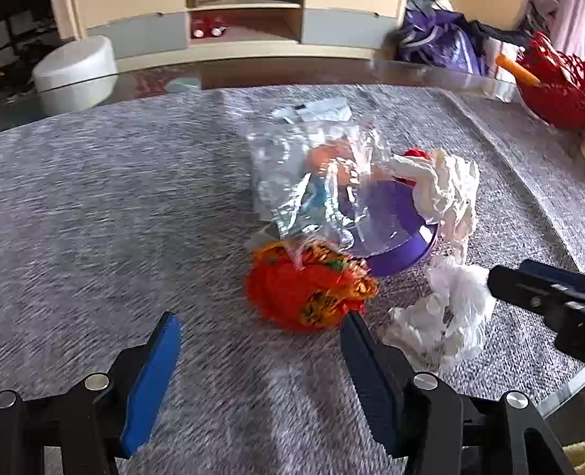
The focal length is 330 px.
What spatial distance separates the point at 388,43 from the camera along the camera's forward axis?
1379 mm

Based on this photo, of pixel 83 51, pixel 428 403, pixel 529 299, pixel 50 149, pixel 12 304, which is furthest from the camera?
pixel 83 51

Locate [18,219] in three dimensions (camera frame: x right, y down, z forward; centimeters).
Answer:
(-23.9, -1.5, 21.8)

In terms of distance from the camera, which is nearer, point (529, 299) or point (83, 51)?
point (529, 299)

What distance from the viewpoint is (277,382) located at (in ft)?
0.551

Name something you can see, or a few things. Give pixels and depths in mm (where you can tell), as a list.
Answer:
- clear plastic bag (315, 180)
- TV cabinet (239, 11)
- crumpled clear-white plastic wad (445, 318)
- crumpled white paper (445, 188): 183 mm
- purple bowl (391, 231): 190 mm
- crumpled orange-red wrapper (308, 288): 174 mm

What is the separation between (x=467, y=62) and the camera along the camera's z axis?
1.307 meters

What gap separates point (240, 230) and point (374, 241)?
3.73 inches

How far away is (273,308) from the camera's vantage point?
18.4 cm

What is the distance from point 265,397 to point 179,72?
421 mm

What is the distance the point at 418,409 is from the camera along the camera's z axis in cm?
7.1

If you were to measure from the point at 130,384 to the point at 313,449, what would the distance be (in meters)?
0.117

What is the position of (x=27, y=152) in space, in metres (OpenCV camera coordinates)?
(-0.293, -0.096, 0.275)

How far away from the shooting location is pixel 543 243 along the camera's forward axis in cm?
25.5

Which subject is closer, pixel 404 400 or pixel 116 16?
pixel 404 400

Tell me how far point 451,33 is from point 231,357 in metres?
1.777

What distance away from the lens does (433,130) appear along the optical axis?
0.349 metres

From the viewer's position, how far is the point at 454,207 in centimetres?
18.7
